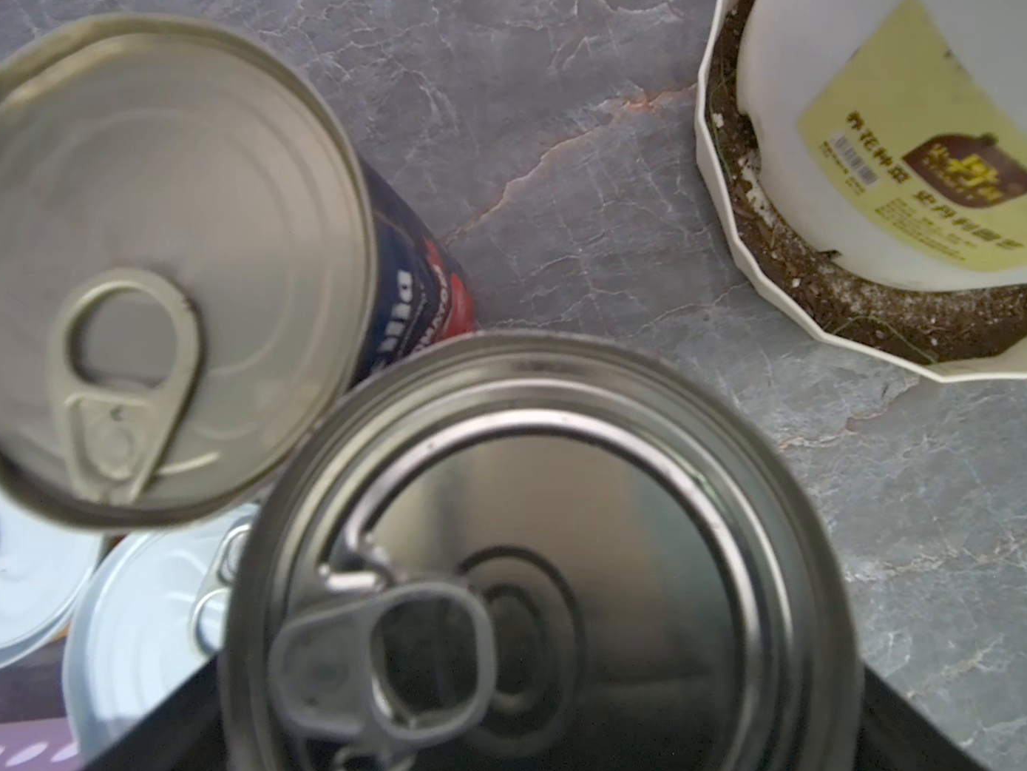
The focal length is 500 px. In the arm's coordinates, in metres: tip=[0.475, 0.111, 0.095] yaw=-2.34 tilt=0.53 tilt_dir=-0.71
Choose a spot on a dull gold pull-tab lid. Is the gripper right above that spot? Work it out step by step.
Dull gold pull-tab lid: at (114, 425)
Going straight down, the gripper lands at: (538, 517)
Error right in the picture ≈ -0.063 m
Error up in the picture ≈ 0.038 m
Picture right, in the arm's axes = (cos(yaw), sin(yaw)) = (cos(-2.34), sin(-2.34)) = (-0.696, -0.718)
Picture up, in the arm's axes = (-sin(yaw), cos(yaw)) = (0.718, -0.696)
Move = error right × picture right + error up × picture up = -0.063 × (-0.696, -0.718) + 0.038 × (0.718, -0.696) = (0.071, 0.019) m
Target = tip + move = (0.475, 0.111) + (0.071, 0.019) = (0.546, 0.130) m
Distance to move = √(0.071² + 0.019²) = 0.073 m
Lined up (within 0.02 m)? 0.073 ≥ 0.02, so no
